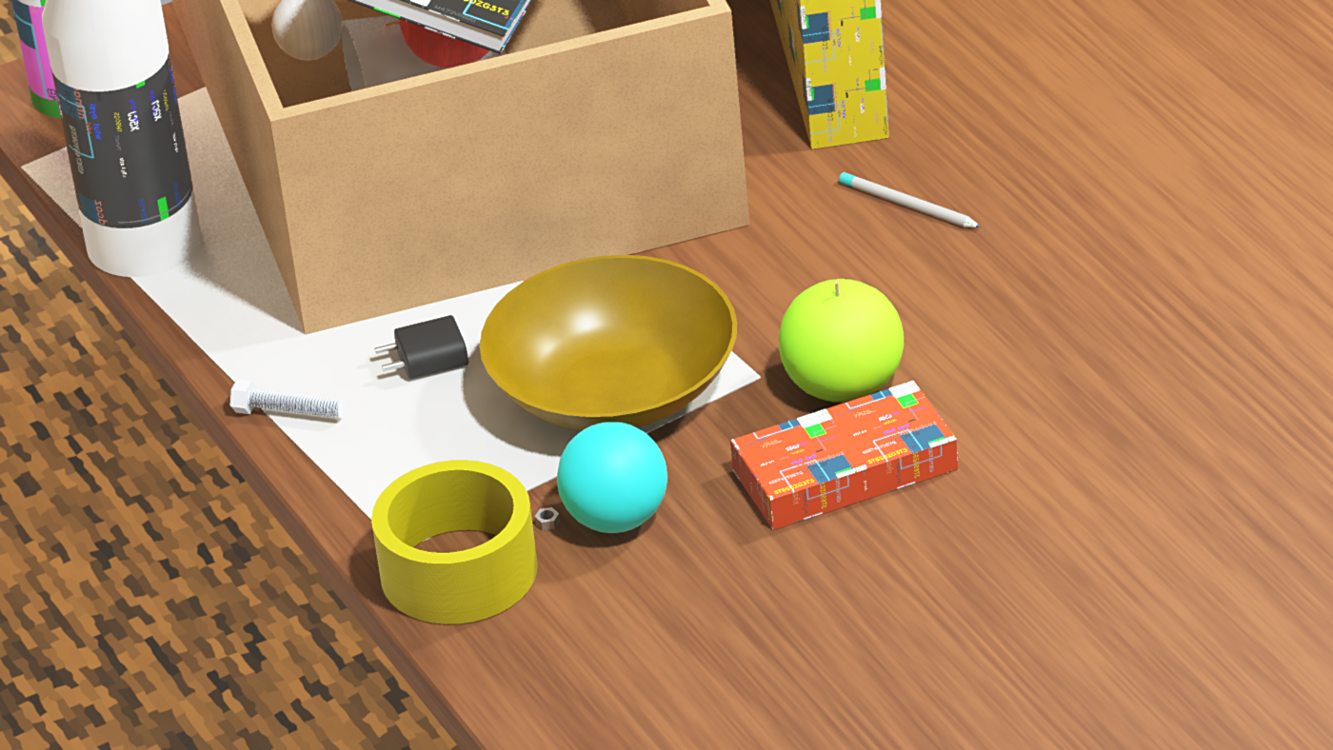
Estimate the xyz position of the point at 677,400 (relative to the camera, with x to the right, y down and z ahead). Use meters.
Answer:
(0.007, 0.015, 2.971)

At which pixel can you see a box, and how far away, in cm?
(844, 455), 294.5 cm

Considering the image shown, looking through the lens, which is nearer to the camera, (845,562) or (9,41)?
(845,562)

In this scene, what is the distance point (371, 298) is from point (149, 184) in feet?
0.54

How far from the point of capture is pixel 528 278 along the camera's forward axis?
10.089ft

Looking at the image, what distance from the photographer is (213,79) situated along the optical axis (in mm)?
3279

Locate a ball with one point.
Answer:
[611, 477]

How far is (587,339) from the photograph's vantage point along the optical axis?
3.08 meters

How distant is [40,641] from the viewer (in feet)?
13.19

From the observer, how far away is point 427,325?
3084 millimetres

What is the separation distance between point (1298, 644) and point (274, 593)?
1407 mm

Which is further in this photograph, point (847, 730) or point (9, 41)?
point (9, 41)

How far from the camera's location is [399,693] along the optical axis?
3.94 meters

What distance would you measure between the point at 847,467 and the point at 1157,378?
21.9 cm

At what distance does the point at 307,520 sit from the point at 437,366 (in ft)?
0.50

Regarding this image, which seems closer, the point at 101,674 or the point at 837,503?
the point at 837,503

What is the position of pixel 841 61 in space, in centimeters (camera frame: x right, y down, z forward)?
(11.5, -20.6, 319.0)

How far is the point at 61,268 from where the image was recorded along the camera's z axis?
4.42m

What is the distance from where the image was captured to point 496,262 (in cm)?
312.9
